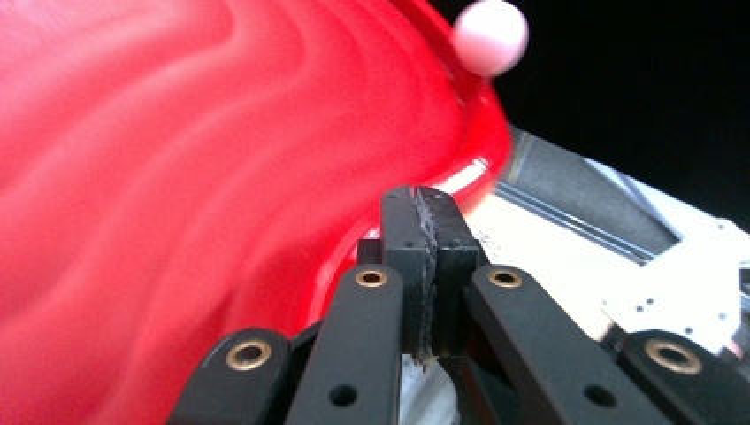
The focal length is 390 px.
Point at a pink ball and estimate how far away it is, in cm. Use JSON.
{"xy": [490, 29], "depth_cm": 16.6}
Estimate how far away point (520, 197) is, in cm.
136.3
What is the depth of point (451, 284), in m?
0.082
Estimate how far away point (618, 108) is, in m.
0.884
